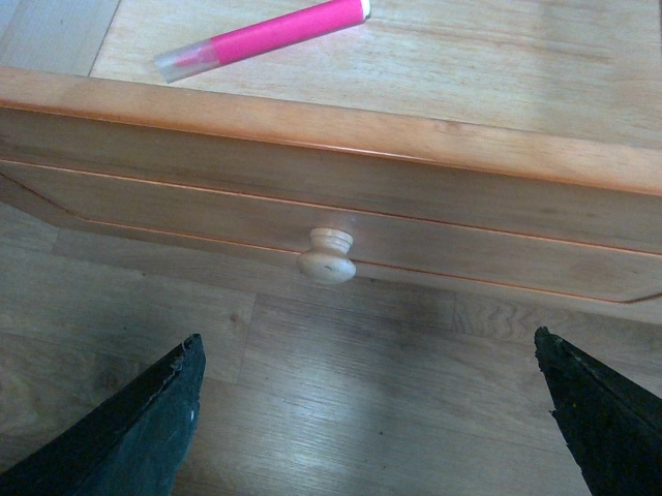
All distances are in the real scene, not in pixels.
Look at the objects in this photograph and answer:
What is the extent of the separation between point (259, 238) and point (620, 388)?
155mm

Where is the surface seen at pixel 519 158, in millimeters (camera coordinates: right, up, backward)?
(47, 24, -103)

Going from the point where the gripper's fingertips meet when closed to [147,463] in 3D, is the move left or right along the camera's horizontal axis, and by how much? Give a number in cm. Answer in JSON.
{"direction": "left", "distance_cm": 4.1}

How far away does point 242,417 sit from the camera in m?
0.467

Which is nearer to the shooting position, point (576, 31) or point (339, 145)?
point (339, 145)

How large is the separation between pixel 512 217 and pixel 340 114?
6.3 cm

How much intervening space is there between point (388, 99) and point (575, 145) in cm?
14.8

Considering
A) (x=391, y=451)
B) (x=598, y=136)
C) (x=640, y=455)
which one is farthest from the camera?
(x=391, y=451)

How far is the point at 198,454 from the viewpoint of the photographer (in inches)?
18.05

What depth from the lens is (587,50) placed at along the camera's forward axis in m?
0.238

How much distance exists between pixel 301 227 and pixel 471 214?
7.0cm

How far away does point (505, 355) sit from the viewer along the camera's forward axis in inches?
18.64

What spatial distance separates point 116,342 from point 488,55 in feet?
1.613

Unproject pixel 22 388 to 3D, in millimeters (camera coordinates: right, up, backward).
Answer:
(-368, -161, -485)

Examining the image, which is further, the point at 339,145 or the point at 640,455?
the point at 339,145

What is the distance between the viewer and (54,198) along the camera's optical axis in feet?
0.645

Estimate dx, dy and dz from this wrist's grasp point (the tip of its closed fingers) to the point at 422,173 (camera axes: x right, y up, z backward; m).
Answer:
(0.017, 0.044, -0.011)

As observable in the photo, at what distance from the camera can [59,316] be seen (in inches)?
19.98

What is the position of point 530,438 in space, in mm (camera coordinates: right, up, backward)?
(218, -204, -449)

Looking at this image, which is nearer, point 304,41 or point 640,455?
point 640,455

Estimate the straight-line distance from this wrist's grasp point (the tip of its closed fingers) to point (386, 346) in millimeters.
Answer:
397

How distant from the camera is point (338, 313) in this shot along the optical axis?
498mm

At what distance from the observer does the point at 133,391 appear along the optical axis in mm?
76

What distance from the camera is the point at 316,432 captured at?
45.9cm

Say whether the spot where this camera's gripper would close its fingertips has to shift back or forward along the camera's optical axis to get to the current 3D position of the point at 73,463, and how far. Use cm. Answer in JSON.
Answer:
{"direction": "back", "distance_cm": 4.0}

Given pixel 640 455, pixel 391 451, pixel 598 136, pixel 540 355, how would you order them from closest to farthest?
pixel 640 455 < pixel 540 355 < pixel 598 136 < pixel 391 451

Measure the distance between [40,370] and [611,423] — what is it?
1.926ft
